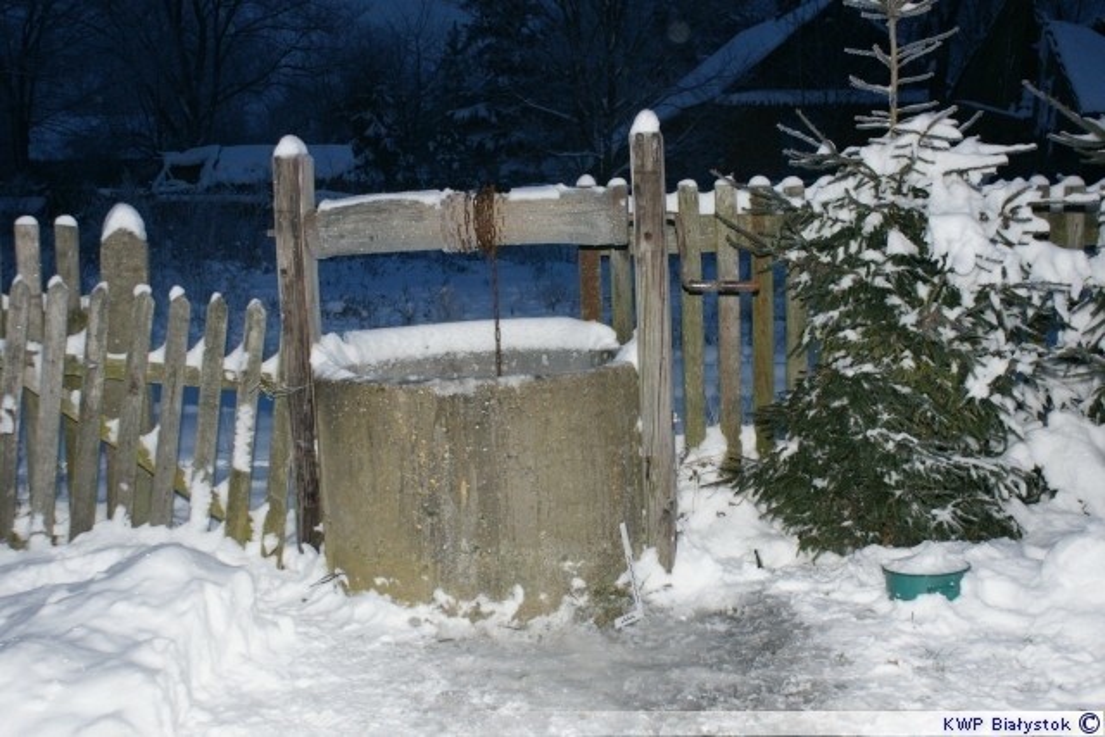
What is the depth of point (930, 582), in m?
4.191
